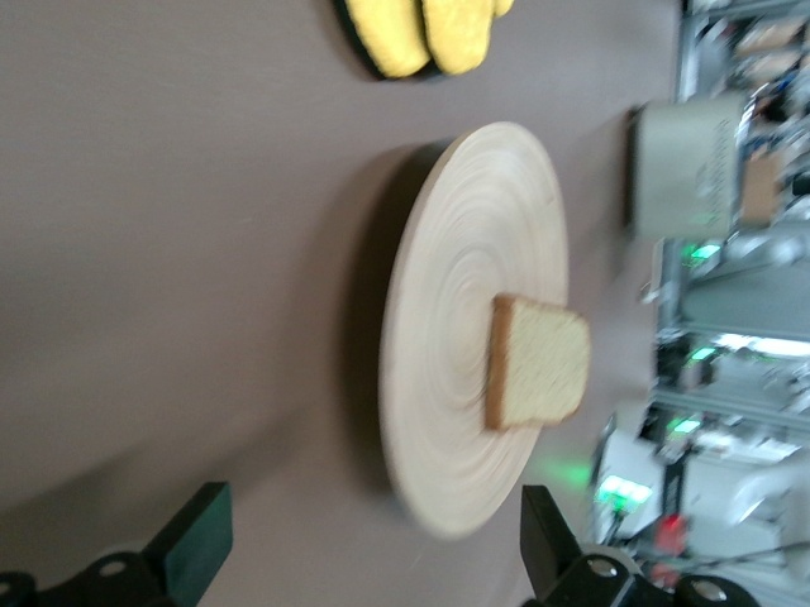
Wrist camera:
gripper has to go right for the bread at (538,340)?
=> yep
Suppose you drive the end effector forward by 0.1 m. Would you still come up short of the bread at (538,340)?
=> yep
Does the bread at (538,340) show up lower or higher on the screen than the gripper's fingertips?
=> higher
